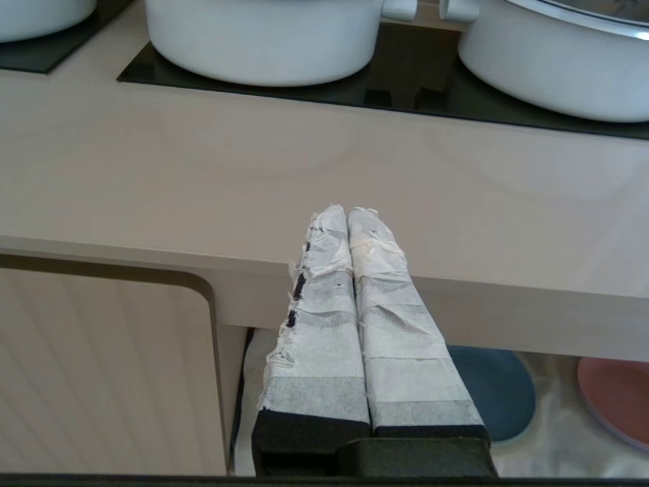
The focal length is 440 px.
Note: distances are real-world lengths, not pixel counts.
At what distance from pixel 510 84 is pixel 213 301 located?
48.3cm

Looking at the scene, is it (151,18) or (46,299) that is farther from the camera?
(151,18)

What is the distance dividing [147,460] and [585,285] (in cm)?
59.2

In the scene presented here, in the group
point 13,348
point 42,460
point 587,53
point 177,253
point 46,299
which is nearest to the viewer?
point 177,253

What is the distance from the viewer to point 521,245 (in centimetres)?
38.4

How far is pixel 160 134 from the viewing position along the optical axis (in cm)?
44.8

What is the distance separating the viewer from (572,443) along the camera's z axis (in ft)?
2.31

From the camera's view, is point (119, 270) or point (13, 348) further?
point (13, 348)

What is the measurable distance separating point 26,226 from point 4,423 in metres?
0.36

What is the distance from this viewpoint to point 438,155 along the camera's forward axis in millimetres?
482

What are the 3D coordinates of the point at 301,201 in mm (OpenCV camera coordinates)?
(-21, -38, 393)

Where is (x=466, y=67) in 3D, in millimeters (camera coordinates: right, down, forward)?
(216, -267, 674)

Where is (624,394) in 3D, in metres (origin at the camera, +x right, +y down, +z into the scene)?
(0.519, 0.262, 0.765)

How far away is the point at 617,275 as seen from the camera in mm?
369

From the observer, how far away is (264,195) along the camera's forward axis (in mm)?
394

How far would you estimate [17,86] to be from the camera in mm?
490

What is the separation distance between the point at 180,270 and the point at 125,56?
1.253 feet

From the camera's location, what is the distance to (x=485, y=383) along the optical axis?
763 mm

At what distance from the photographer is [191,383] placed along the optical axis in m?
0.45

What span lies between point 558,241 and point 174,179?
34.9 centimetres

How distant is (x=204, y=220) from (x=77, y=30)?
0.46 metres

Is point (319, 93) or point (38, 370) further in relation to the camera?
point (319, 93)

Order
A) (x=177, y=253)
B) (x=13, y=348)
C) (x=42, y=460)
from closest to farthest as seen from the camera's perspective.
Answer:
(x=177, y=253)
(x=13, y=348)
(x=42, y=460)
